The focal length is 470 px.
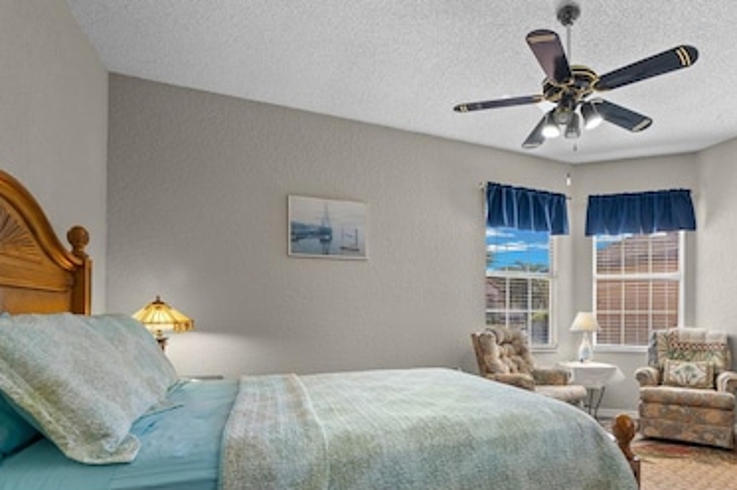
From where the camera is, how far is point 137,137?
3.91 m

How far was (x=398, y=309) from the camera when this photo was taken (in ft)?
14.0

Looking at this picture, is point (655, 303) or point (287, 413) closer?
point (287, 413)

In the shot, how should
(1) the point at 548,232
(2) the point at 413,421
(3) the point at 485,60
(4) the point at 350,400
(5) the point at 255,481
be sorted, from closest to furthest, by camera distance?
(5) the point at 255,481, (2) the point at 413,421, (4) the point at 350,400, (3) the point at 485,60, (1) the point at 548,232

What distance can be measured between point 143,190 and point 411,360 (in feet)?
8.09

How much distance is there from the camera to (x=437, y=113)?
4059 millimetres

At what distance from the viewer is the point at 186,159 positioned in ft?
13.0

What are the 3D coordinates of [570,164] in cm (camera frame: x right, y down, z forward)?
(225, -86, 495)

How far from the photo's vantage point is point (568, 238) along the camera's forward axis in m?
4.94

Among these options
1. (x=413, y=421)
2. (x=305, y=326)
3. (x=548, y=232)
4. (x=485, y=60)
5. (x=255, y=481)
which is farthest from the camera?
(x=548, y=232)

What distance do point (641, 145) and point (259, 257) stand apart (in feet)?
12.1

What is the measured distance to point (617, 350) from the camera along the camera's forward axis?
14.8ft

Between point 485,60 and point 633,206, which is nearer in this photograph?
point 485,60

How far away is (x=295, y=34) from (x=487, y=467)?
8.98 ft

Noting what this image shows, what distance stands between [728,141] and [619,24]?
2.48m

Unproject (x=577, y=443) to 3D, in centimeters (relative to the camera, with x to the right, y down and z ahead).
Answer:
(81, 76, 159)

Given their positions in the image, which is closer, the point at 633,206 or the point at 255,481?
the point at 255,481

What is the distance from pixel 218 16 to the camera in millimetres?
3098

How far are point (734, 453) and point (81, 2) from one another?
17.5 ft

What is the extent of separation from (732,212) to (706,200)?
0.31m

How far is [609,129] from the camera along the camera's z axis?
402 cm

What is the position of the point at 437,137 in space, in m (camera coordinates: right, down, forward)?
(0.72, -0.99, 4.58)

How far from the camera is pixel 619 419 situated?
1.66 meters
